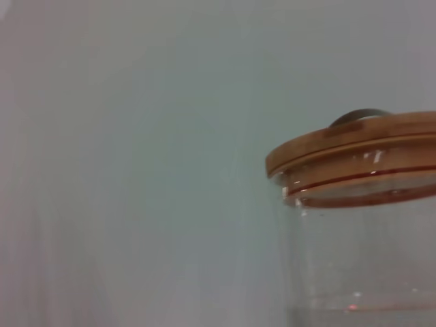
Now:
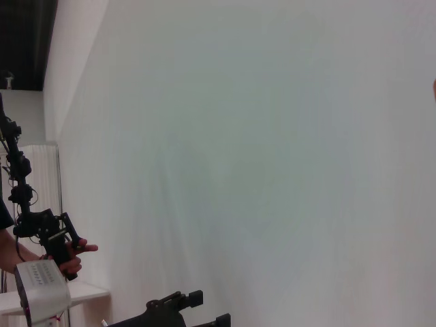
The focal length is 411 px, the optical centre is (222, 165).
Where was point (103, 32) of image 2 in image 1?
out of view
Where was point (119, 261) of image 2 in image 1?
out of view
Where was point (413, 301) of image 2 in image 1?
out of view
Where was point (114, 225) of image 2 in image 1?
out of view
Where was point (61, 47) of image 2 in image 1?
out of view
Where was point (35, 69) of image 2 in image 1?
out of view
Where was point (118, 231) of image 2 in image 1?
out of view
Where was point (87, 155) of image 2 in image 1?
out of view
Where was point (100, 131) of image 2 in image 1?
out of view
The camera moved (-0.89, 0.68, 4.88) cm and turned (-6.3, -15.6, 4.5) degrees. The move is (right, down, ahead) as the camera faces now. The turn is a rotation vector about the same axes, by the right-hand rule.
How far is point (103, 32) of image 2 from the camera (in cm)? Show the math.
Match in image 1: out of view, so can't triangulate
Depth ≈ 181.4 cm
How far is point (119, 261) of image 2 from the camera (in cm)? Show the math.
Match in image 1: out of view, so can't triangulate
Depth ≈ 169.9 cm
